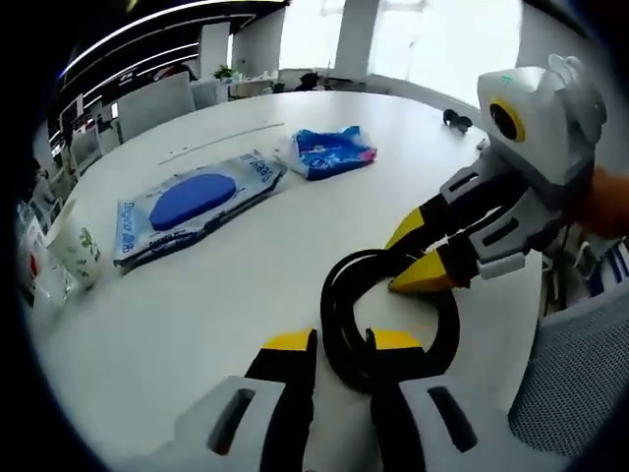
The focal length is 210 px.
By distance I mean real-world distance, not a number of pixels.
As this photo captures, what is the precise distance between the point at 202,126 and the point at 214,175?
1.244 ft

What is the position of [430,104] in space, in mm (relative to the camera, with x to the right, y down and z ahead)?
(1029, -1462, 1680)

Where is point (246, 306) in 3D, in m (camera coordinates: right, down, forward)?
(-0.062, 0.045, 0.132)

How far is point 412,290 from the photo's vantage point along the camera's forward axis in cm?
14.0

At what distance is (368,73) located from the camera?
76.75 inches

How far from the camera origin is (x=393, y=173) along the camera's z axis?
28.7cm

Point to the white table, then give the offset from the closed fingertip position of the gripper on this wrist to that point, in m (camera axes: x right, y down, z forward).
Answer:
(246, 265), offset (-0.068, -0.033, 0.031)

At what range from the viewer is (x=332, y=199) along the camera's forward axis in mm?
225

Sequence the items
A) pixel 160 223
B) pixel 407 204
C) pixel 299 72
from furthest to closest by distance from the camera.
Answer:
pixel 299 72 → pixel 407 204 → pixel 160 223

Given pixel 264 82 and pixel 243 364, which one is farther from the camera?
pixel 264 82

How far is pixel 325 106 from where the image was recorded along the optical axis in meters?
0.595

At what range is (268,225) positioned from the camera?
0.616 ft

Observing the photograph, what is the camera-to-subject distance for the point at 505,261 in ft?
0.285

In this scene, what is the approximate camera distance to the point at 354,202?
226 mm

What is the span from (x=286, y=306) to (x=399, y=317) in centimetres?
8.0

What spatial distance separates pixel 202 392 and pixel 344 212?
0.654 feet

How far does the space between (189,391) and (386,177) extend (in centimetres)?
31.5

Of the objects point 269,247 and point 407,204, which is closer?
point 269,247
